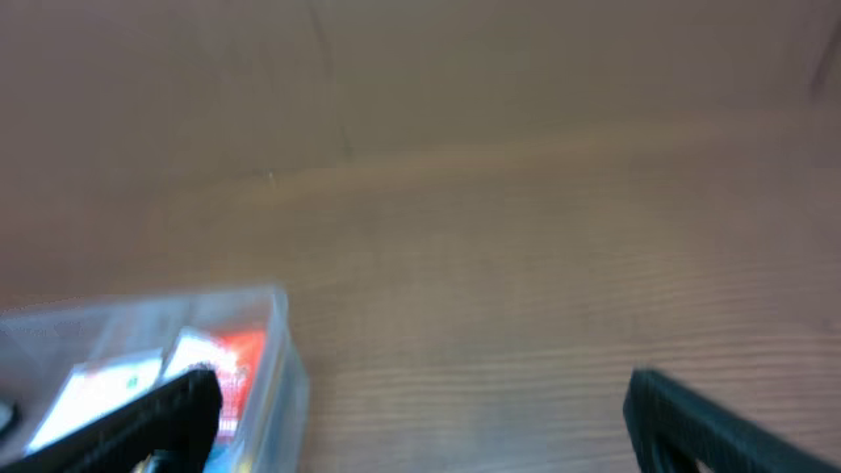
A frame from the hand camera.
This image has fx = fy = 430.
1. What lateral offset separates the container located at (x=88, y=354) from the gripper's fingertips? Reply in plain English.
28.3 centimeters to the left.
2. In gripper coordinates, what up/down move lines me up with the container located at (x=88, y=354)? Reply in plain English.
Go 17.2 centimeters down.
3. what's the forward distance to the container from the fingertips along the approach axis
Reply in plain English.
Estimated 21.3 centimeters.
